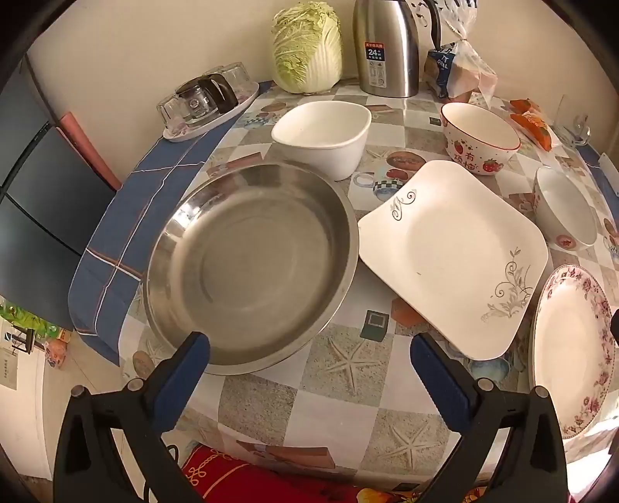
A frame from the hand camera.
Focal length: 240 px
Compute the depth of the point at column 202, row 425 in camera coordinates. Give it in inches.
6.8 inches.
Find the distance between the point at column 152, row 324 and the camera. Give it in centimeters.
19.5 centimeters.
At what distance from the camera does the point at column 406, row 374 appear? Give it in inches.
6.5 inches.
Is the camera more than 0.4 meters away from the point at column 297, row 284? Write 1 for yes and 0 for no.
0
